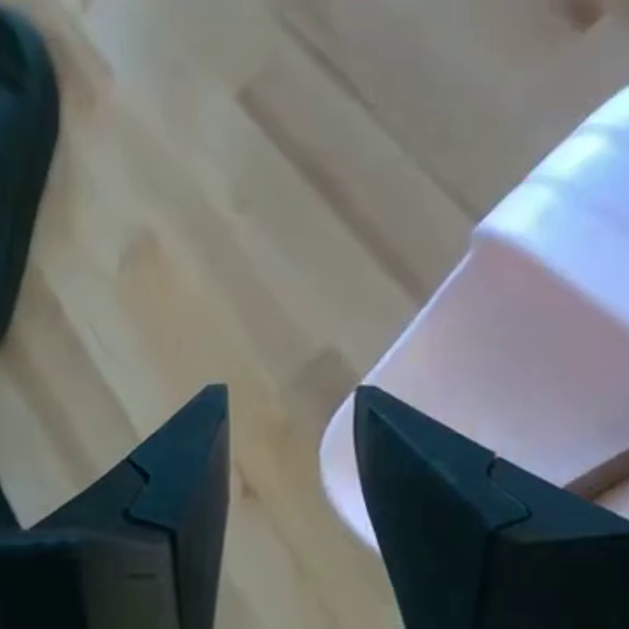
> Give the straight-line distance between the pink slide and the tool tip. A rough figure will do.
Roughly 5 inches.
